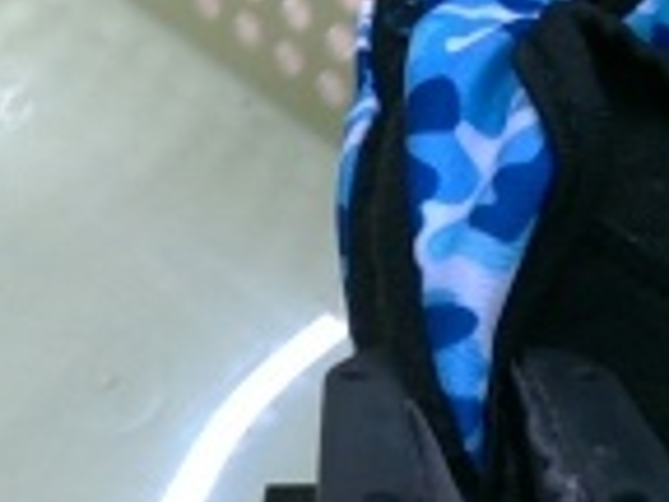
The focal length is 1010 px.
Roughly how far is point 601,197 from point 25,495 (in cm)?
16.4

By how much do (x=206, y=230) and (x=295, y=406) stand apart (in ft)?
0.184

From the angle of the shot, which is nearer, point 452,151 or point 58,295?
point 452,151

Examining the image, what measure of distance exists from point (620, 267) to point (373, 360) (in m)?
0.026

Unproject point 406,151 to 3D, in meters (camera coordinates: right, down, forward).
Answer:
(0.007, -0.009, 0.098)

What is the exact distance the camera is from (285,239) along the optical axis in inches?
10.66

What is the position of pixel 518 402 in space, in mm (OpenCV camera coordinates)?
(17, 14, 93)

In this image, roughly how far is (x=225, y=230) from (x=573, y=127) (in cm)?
18.2

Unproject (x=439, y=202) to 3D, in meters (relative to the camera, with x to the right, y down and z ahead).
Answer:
(0.010, -0.004, 0.097)

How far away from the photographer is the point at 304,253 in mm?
269

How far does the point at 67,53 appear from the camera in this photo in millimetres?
299

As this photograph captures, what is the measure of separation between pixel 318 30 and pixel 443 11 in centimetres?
16.7

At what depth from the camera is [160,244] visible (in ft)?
0.867

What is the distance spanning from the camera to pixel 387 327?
99 millimetres

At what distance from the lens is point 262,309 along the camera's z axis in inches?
10.10

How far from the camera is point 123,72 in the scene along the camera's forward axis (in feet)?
0.977

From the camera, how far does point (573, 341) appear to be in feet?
0.335

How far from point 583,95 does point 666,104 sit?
0.015 meters

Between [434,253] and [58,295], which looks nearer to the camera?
[434,253]

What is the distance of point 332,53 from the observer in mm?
269
